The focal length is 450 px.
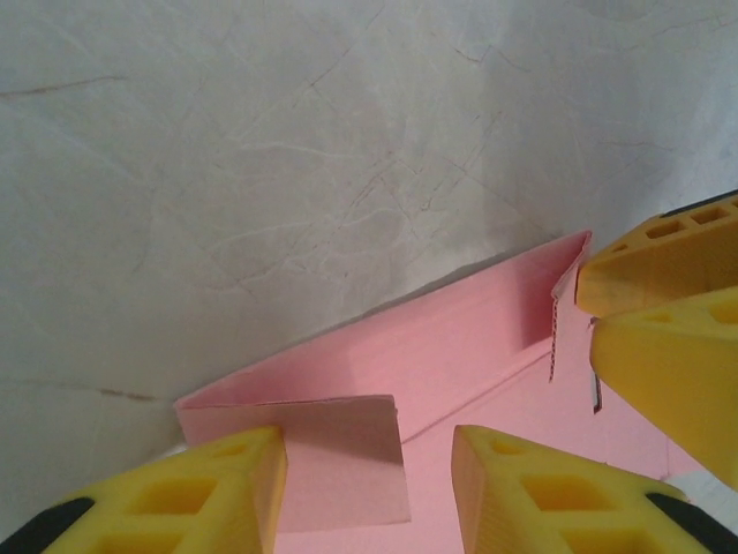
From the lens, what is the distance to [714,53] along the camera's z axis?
0.204 m

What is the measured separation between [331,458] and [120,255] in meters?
0.057

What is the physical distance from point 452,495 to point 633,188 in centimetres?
13.8

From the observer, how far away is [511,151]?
0.141 metres

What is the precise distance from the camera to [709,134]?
210 millimetres

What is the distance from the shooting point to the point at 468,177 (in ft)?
0.434

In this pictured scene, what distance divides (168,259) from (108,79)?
1.37 inches

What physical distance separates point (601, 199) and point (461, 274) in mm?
75

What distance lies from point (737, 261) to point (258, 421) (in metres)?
0.134

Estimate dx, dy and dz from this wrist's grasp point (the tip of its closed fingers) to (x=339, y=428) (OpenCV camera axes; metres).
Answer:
(-0.005, -0.006, -0.004)

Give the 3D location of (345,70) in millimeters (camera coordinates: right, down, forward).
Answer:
(-4, -49, 107)

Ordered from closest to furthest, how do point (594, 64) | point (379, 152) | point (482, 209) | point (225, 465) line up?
point (225, 465) < point (379, 152) < point (482, 209) < point (594, 64)

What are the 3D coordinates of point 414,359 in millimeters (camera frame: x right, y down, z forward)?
(15, 23, 129)

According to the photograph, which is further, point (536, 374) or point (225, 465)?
point (536, 374)

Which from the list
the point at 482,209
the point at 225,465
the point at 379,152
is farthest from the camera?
the point at 482,209

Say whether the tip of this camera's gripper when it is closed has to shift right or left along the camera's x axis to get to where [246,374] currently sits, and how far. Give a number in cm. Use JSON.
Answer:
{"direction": "left", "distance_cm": 2.7}

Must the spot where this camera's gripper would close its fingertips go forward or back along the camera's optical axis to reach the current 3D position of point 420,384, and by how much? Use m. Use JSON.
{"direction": "forward", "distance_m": 0.038}

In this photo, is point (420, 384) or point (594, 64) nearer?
point (420, 384)

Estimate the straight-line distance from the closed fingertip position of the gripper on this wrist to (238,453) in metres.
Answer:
0.027

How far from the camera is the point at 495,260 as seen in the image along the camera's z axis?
142 mm

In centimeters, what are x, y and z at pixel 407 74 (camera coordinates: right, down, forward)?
(1.2, -5.3, 11.7)

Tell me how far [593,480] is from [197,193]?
3.44 inches

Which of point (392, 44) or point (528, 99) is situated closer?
point (392, 44)

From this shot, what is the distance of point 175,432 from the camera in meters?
0.096

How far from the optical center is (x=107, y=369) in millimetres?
88

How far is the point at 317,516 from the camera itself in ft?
0.312

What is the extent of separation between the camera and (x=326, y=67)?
0.105m
